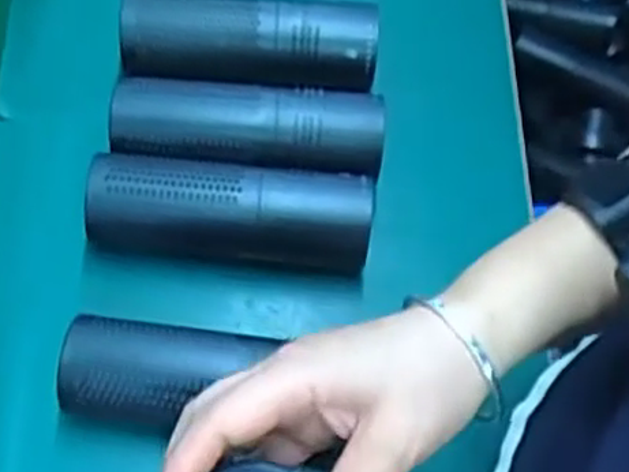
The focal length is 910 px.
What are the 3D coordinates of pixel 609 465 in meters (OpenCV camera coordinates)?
(0.106, 0.082, 0.325)

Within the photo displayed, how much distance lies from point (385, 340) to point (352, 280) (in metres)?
0.213

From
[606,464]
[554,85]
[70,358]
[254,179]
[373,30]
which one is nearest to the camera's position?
[606,464]

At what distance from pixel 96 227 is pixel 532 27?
0.795 m

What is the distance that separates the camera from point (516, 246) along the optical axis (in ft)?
1.230

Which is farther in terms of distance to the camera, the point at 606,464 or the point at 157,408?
the point at 157,408

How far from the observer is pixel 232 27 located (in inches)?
23.02

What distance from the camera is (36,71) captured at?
0.611 metres

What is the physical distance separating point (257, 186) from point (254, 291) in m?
0.070

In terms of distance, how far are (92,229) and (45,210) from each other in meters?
0.056

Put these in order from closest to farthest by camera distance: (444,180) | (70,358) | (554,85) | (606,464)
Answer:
(606,464) < (70,358) < (444,180) < (554,85)

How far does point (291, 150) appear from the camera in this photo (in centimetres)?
55.3

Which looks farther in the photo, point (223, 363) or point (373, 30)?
point (373, 30)

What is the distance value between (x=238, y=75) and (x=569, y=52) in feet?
2.303

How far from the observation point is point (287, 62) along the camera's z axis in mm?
594

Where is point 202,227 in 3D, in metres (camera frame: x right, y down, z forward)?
(-0.064, -0.005, 0.525)

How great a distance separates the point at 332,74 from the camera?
1.965 ft

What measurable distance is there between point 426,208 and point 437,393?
473 millimetres

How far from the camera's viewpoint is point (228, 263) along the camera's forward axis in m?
0.547

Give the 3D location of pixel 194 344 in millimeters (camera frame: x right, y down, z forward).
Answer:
(-64, 58, 484)

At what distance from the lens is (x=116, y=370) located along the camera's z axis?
0.473 m

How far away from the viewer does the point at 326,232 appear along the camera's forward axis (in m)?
0.530

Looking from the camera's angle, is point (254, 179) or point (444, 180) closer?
point (254, 179)
